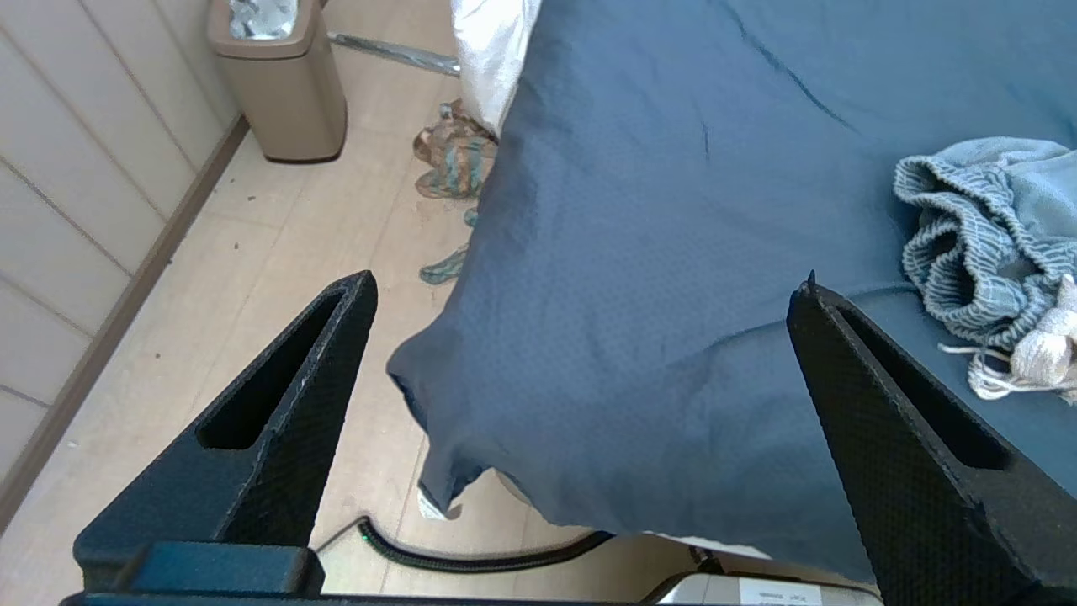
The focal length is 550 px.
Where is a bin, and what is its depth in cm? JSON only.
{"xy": [283, 83], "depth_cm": 102.3}
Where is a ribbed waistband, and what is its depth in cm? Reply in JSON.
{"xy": [967, 227], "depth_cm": 39.4}
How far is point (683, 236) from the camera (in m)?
0.422
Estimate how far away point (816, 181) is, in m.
0.478
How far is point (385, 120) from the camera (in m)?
1.296
